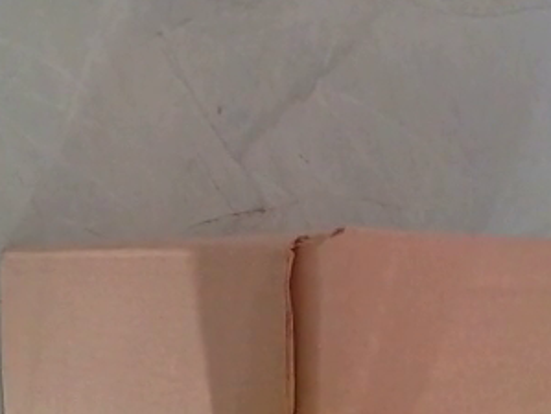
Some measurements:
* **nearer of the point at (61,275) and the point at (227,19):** point at (61,275)
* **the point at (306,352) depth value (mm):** 90
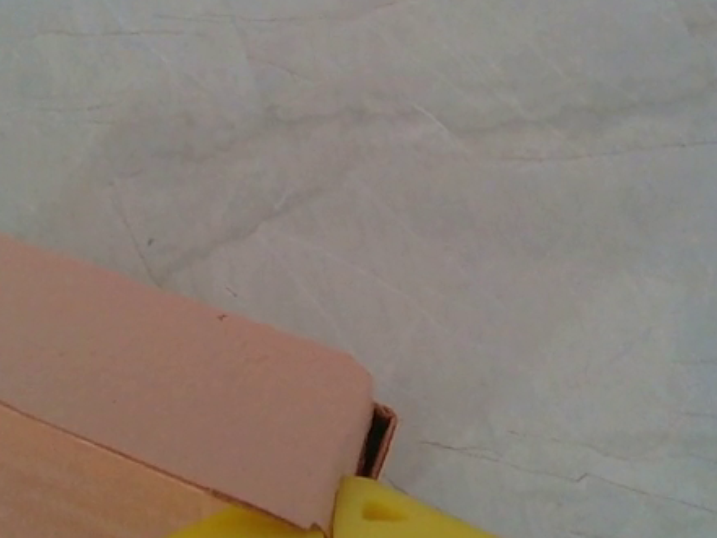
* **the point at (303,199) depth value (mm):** 219
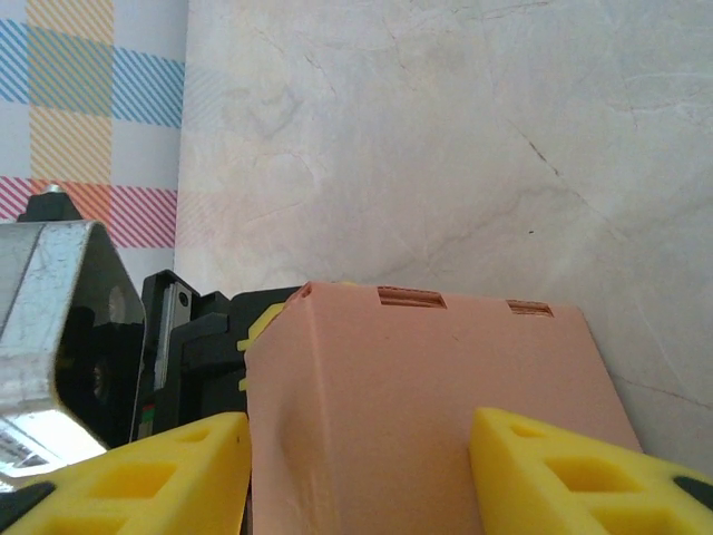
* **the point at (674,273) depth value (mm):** 123
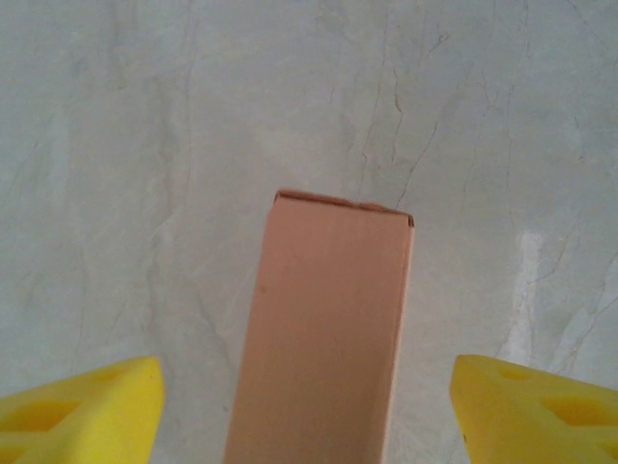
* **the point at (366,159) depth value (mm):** 219
